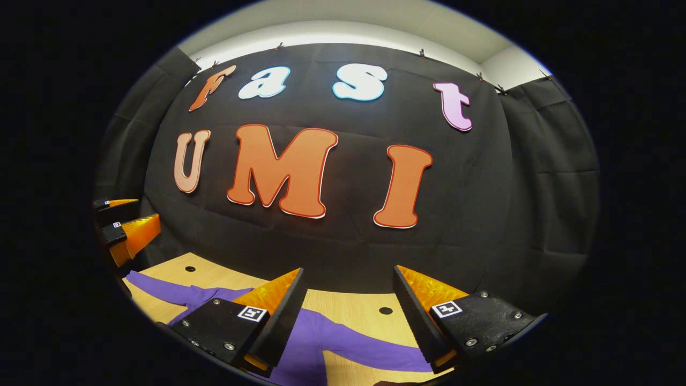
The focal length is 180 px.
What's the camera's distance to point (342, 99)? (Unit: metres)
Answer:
Around 0.481 metres
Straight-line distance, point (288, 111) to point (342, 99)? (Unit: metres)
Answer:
Around 0.184 metres
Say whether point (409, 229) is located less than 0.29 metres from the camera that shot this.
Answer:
No
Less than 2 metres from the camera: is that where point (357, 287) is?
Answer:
Yes
